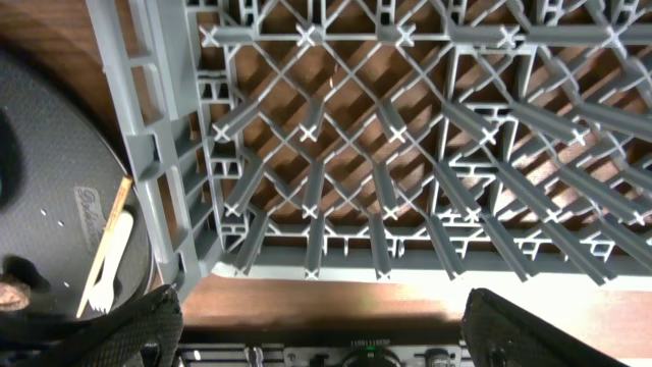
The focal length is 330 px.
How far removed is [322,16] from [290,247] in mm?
214

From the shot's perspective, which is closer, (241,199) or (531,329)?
(531,329)

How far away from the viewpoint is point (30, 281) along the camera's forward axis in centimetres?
38.4

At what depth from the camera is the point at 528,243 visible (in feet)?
1.074

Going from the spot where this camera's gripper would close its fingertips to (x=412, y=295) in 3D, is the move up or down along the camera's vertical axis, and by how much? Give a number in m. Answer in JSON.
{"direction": "down", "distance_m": 0.091}

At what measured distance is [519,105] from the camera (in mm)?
253

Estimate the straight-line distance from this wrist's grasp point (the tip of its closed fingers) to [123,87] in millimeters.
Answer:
175

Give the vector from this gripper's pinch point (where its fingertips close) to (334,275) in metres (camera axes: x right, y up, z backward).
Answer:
(0.011, -0.055, -0.227)

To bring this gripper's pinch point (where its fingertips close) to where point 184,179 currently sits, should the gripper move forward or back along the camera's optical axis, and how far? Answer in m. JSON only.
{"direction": "forward", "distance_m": 0.171}

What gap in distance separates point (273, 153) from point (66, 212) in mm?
235

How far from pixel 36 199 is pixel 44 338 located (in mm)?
215

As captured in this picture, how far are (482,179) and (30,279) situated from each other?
0.506 metres

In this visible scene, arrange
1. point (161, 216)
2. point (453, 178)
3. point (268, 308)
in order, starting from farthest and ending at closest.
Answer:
1. point (268, 308)
2. point (453, 178)
3. point (161, 216)

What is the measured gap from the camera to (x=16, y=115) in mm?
304

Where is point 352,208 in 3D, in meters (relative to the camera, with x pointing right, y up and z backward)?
(0.029, -0.025, -0.324)

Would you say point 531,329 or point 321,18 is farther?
point 321,18

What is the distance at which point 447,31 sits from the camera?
24.0cm

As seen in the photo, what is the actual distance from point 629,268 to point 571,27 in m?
0.247

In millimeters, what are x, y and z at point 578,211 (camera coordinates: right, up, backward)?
(231, -26, -297)

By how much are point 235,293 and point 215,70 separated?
25.1 centimetres

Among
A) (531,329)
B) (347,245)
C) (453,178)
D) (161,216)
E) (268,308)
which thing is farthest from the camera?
(268,308)

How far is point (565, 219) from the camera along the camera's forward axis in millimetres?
315

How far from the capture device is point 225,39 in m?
0.199

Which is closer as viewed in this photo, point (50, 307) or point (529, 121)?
point (529, 121)

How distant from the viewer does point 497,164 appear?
0.280 meters

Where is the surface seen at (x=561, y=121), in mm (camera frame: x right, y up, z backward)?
(150, 39, -207)

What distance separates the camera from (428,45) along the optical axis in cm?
25.5
